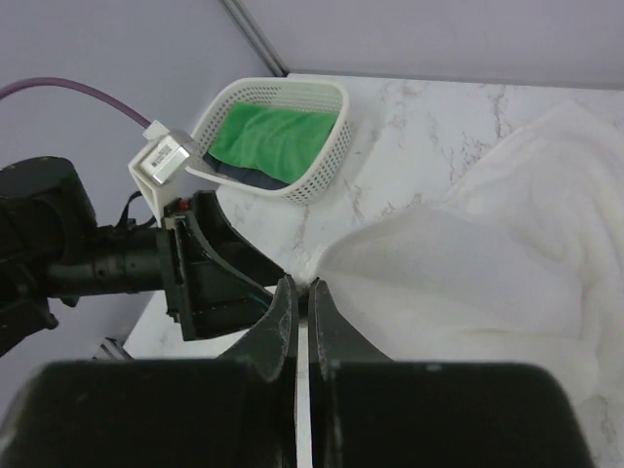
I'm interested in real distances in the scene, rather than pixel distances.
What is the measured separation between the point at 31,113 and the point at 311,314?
0.694 m

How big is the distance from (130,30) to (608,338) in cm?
84.1

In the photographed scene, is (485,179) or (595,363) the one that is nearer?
(595,363)

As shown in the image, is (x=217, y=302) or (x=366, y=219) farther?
(x=366, y=219)

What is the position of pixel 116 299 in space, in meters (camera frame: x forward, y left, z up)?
(0.797, 0.407, -0.136)

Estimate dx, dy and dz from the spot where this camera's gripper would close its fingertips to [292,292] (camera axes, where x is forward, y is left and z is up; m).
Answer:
(-0.021, 0.004, 0.002)

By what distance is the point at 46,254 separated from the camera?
11.43 inches

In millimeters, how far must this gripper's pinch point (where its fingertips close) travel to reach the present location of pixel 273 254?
535

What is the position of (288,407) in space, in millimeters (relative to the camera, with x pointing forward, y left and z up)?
(51, 3, -23)

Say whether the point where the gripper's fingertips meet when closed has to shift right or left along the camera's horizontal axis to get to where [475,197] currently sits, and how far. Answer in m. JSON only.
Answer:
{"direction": "right", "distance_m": 0.240}

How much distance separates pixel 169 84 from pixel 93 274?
564 mm

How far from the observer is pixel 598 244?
450 mm

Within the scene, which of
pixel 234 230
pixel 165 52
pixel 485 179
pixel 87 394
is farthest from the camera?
pixel 165 52

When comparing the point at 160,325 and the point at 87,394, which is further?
the point at 160,325

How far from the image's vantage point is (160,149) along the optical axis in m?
0.289

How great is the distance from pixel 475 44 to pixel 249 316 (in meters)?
0.546

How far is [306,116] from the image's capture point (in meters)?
0.733

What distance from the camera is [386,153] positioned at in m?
0.657

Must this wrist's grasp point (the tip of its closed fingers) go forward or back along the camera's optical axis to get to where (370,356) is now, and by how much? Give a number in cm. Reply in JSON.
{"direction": "back", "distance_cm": 7.1}

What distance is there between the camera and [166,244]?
0.944 ft

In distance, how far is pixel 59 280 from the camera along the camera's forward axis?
0.990ft

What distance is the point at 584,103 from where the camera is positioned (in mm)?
529

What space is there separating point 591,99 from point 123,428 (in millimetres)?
674

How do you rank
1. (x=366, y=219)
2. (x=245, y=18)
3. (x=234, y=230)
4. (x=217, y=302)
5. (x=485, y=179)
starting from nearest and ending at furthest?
1. (x=217, y=302)
2. (x=234, y=230)
3. (x=485, y=179)
4. (x=366, y=219)
5. (x=245, y=18)

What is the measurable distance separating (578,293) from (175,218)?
43.7 centimetres

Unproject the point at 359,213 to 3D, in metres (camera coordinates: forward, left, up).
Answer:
(0.631, -0.081, 0.036)

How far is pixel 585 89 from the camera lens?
54.0cm
